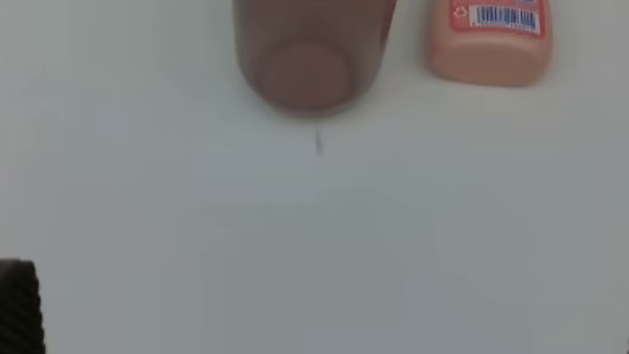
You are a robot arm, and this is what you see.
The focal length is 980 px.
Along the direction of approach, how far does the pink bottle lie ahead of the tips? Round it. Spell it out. twenty-eight centimetres
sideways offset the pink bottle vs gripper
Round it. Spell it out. seven centimetres to the right
